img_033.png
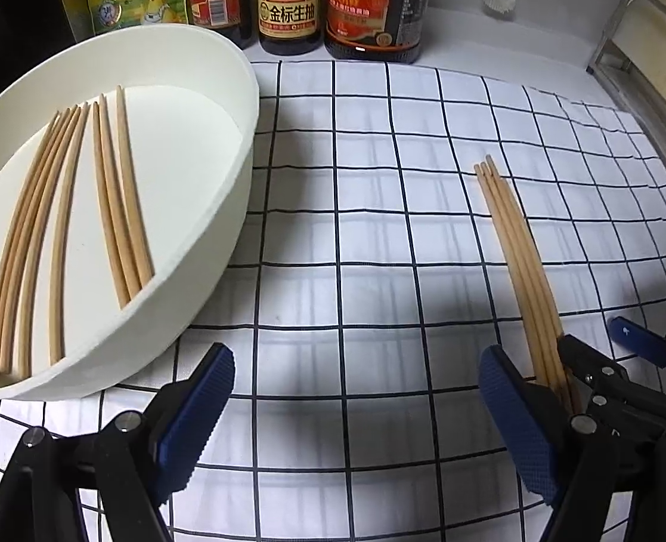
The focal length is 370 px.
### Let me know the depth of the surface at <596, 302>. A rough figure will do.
21 cm

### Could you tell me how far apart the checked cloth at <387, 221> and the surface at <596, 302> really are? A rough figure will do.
16 cm

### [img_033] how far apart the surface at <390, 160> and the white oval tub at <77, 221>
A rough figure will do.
22 cm

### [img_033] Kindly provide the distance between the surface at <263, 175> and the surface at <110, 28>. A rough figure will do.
30 cm

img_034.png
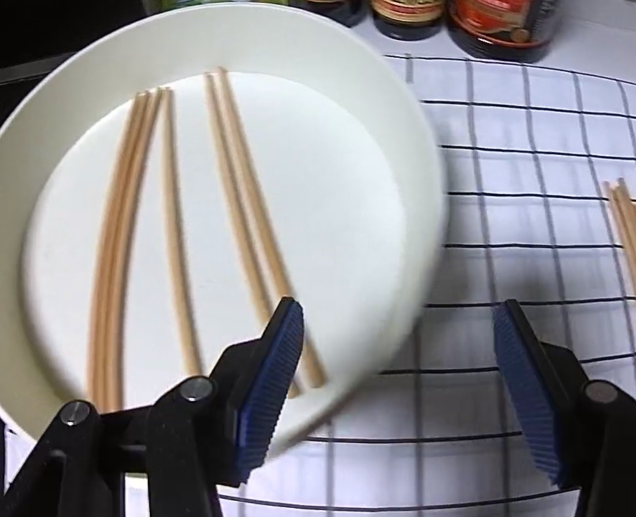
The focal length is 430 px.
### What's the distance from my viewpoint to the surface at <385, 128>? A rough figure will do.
24 cm

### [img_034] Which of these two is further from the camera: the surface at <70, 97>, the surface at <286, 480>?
the surface at <70, 97>

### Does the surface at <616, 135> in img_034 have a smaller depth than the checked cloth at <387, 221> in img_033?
no

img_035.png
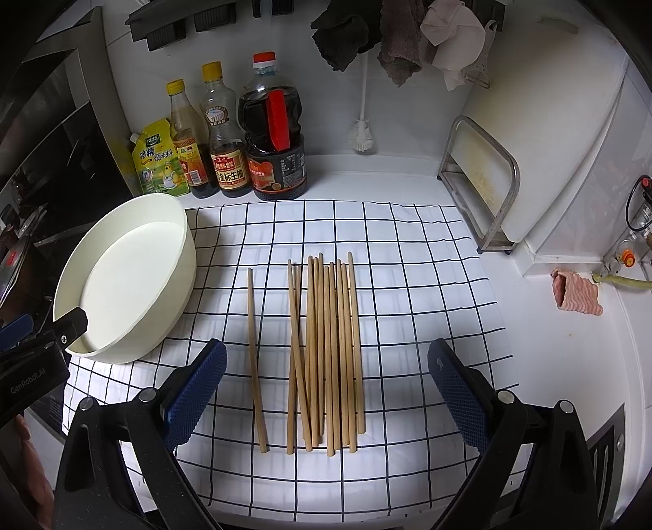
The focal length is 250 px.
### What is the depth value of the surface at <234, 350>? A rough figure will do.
27 cm

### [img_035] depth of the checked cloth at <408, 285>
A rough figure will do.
32 cm

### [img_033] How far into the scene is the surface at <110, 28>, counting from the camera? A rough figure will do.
29 cm

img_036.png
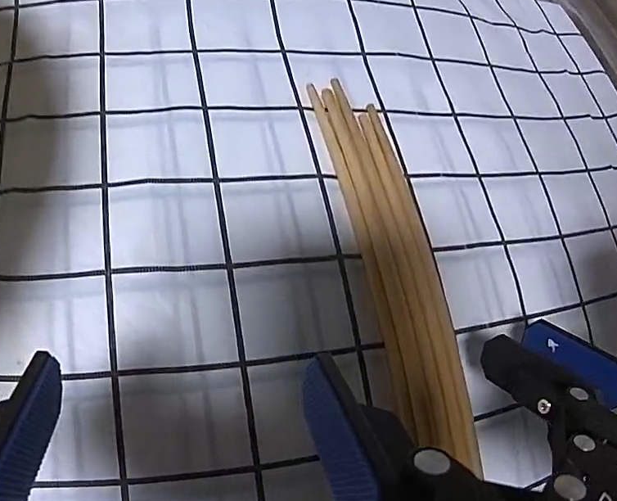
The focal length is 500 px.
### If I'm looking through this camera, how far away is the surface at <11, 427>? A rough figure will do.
8 cm

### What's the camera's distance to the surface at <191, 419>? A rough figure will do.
16 cm

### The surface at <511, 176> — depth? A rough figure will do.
26 cm

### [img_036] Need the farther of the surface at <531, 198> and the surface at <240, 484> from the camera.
the surface at <531, 198>

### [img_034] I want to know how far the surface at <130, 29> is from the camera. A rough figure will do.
25 cm

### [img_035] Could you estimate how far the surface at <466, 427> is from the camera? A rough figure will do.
7 cm

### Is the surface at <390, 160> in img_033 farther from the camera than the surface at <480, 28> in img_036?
no

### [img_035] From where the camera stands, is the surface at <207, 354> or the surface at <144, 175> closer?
the surface at <207, 354>

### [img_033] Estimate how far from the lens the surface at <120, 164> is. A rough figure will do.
22 cm

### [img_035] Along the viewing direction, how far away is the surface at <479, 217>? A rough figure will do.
38 cm

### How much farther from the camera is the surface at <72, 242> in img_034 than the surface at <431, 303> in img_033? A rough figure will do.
4 cm

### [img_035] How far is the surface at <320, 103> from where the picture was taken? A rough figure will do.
36 cm

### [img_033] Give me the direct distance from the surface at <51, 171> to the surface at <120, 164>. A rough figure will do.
7 cm

